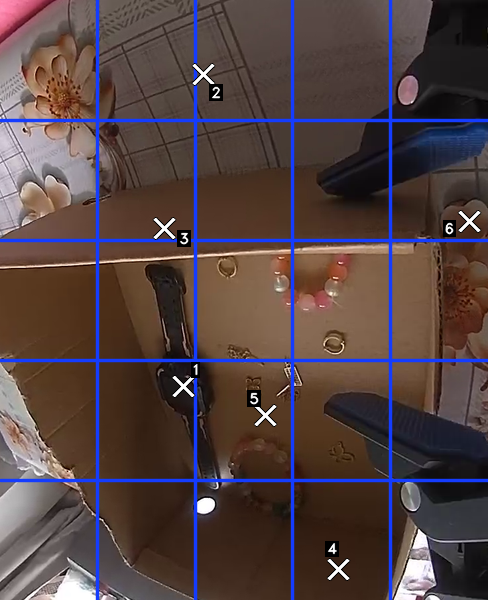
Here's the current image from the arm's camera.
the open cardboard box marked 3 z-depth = 0.135 m
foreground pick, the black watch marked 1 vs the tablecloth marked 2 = the tablecloth
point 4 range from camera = 0.272 m
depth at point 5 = 0.289 m
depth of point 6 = 0.172 m
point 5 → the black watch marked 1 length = 0.063 m
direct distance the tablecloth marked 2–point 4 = 0.357 m
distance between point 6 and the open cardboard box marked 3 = 0.141 m
